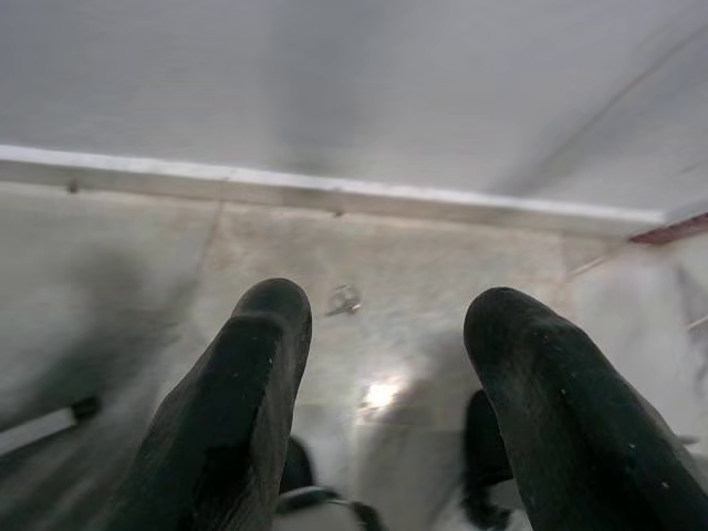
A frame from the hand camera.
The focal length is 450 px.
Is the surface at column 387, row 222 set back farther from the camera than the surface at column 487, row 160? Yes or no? Yes
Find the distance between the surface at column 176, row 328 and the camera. 0.621 m
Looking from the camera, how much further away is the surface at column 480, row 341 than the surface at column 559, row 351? 0.026 m
